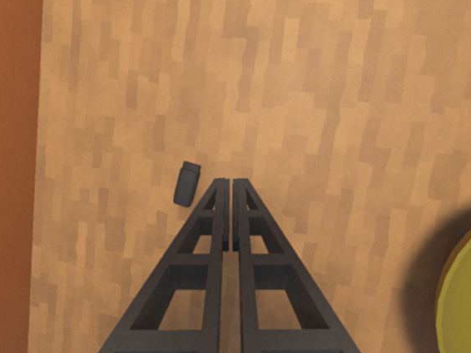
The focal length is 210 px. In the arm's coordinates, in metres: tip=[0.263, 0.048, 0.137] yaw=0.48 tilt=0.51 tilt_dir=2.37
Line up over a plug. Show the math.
Plug: at (186, 184)
Where the gripper would land: (248, 162)
Gap right in the picture ≈ -0.054 m
Gap up in the picture ≈ -0.019 m
Picture right, in the arm's axes = (cos(yaw), sin(yaw)) = (cos(0.48), sin(0.48)) = (0.887, 0.462)
Picture up, in the arm's axes = (-sin(yaw), cos(yaw)) = (-0.462, 0.887)
Move = gap right × picture right + gap up × picture up = -0.054 × (0.887, 0.462) + (-0.019) × (-0.462, 0.887) = (-0.039, -0.042) m
New position = tip + move = (0.263, 0.048) + (-0.039, -0.042) = (0.224, 0.006) m
Distance to move = √((-0.039)² + (-0.042)²) = 0.057 m
Lined up before moving (within 0.02 m)? 0.057 ≥ 0.02, so no
